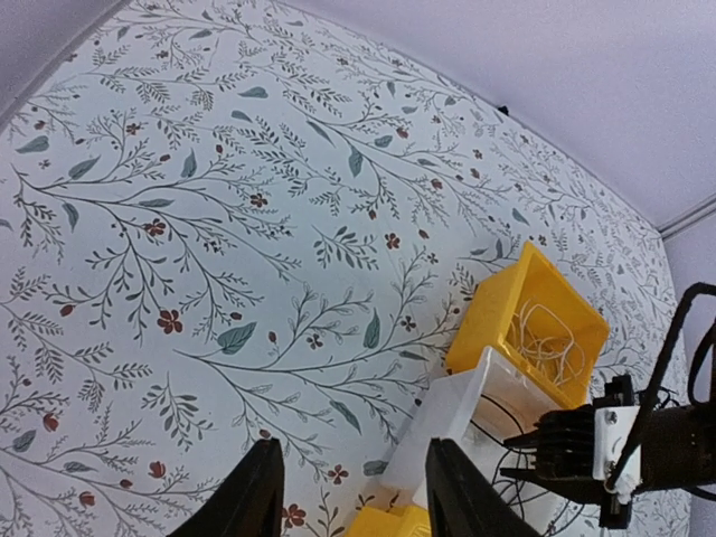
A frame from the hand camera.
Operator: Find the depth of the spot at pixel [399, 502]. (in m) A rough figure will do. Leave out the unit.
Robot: 0.21
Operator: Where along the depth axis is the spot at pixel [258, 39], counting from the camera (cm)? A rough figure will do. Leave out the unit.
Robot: 40
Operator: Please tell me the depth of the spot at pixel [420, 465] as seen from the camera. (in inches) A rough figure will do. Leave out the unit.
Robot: 9
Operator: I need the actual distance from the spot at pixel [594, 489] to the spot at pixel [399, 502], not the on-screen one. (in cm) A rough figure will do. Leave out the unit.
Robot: 13
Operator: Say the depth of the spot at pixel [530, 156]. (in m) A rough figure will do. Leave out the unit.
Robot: 0.54
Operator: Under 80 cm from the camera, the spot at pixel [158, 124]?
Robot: yes
